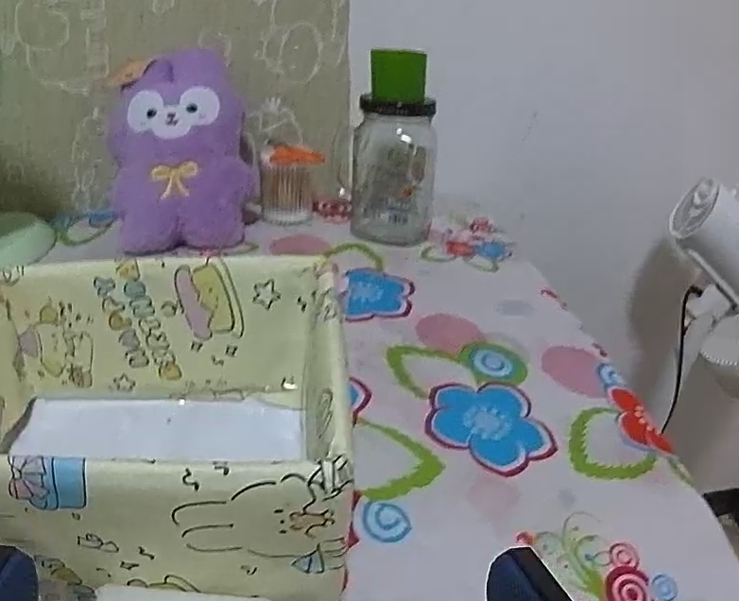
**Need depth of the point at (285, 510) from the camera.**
17.0 cm

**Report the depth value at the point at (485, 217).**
67.2 cm

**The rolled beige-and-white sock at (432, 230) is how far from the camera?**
not found

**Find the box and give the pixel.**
(115, 510)

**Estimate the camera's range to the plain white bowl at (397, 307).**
not found

